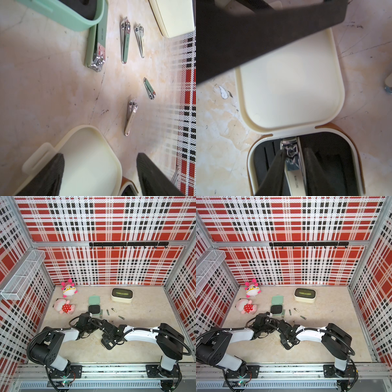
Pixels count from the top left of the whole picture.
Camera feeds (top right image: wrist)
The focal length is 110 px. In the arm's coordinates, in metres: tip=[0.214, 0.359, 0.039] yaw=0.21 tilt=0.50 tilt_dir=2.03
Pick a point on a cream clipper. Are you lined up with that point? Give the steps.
Cream clipper: at (293, 169)
Where the gripper would land: (293, 158)
Offset right in the picture ~ 0.000 m
Offset up in the picture ~ -0.009 m
Picture right, in the arm's axes = (cos(yaw), sin(yaw)) = (cos(0.21), sin(0.21)) = (0.978, 0.208)
Picture up, in the arm's axes = (-sin(yaw), cos(yaw)) = (-0.208, 0.978)
Move = offset right * picture right + offset up * picture up = 0.000 * (0.978, 0.208) + (-0.009) * (-0.208, 0.978) = (0.002, -0.009) m
New position = tip + move = (0.214, 0.359) + (0.002, -0.009) = (0.216, 0.350) m
Distance to move = sqrt(0.002**2 + (-0.009)**2) = 0.009 m
Lined up (within 0.02 m)? 0.009 < 0.02, so yes
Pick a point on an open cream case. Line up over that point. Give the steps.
Open cream case: at (288, 81)
Where the gripper would land: (293, 158)
Offset right in the picture ~ -0.007 m
Offset up in the picture ~ 0.066 m
Picture right, in the arm's axes = (cos(yaw), sin(yaw)) = (cos(0.21), sin(0.21)) = (0.978, 0.208)
Picture up, in the arm's axes = (-sin(yaw), cos(yaw)) = (-0.208, 0.978)
Move = offset right * picture right + offset up * picture up = -0.007 * (0.978, 0.208) + 0.066 * (-0.208, 0.978) = (-0.021, 0.063) m
New position = tip + move = (0.214, 0.359) + (-0.021, 0.063) = (0.193, 0.422) m
Distance to move = sqrt((-0.021)**2 + 0.063**2) = 0.066 m
Already lined up (within 0.02 m)? 0.066 >= 0.02, so no
